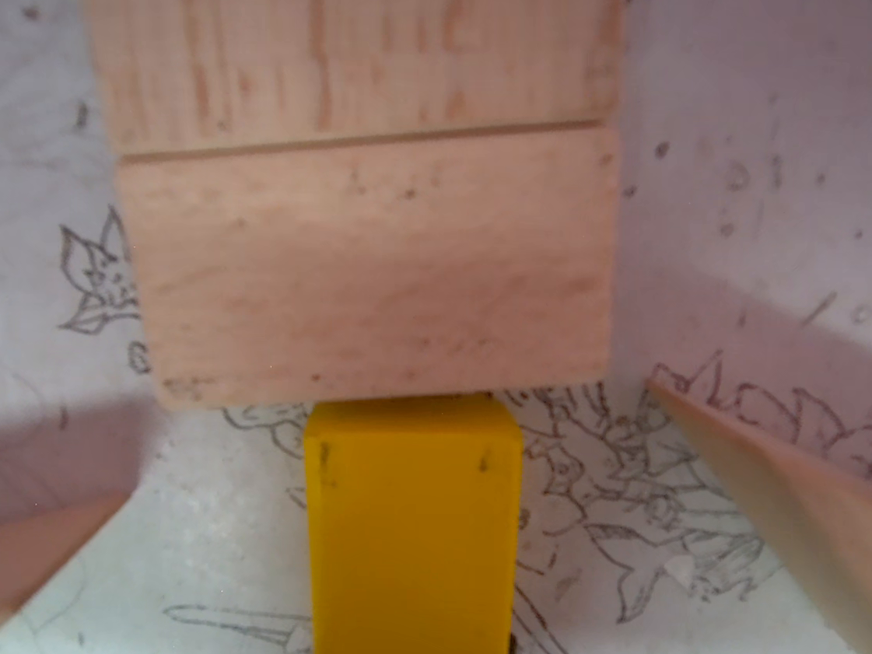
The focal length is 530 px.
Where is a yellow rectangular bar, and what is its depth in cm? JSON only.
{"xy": [411, 464], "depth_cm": 7.1}
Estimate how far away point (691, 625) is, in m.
0.096
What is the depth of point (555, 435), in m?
0.086
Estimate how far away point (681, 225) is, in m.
0.077
